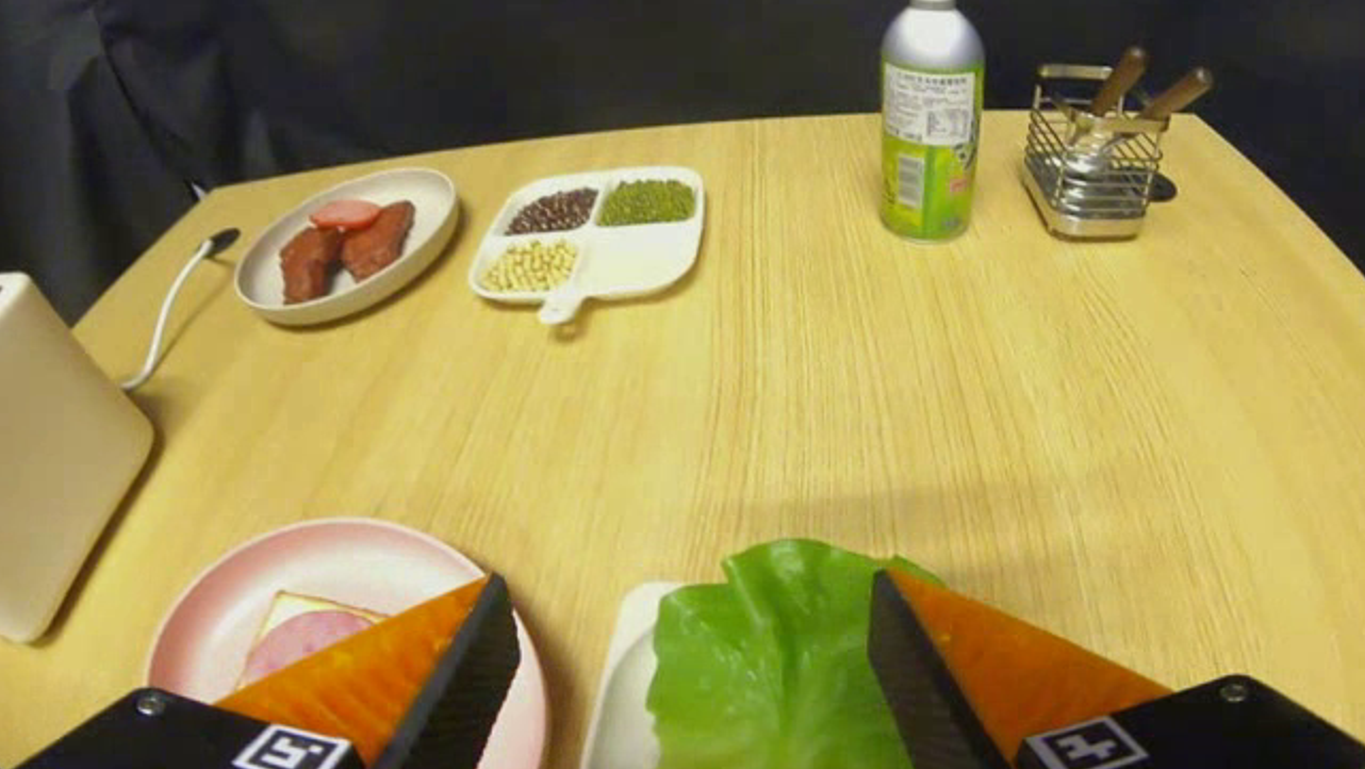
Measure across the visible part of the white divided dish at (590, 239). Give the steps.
Real span ≈ 17.3 cm
Edges: (469, 277), (705, 206)
Span in the image = sqrt((705 - 469)^2 + (277 - 206)^2) = 246 px
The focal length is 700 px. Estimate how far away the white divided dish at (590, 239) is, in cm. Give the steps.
Distance from the camera = focal length * real span / span in the image = 700 * 17.3 / 246 = 49.2 cm
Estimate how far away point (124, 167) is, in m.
0.84
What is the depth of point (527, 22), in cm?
69.1
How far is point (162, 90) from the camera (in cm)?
83.5
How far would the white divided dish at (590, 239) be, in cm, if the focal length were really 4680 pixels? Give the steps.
Distance from the camera = focal length * real span / span in the image = 4680 * 17.3 / 246 = 329.1 cm
